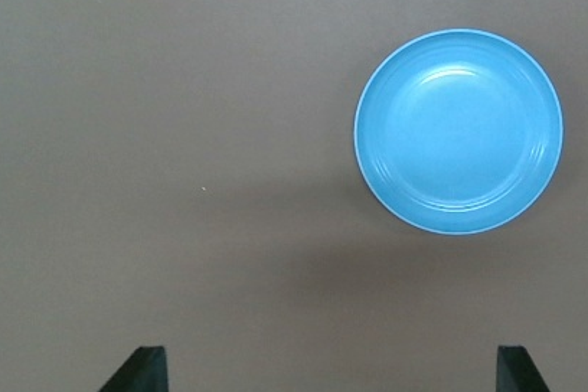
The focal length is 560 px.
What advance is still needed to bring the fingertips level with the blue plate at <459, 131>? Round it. Close to 15 inches.
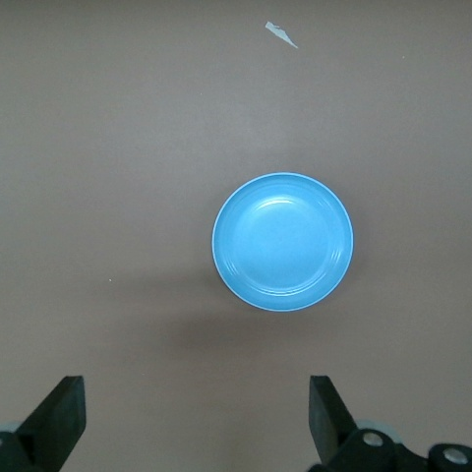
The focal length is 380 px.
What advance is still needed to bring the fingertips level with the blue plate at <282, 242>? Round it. Close to 15 inches.
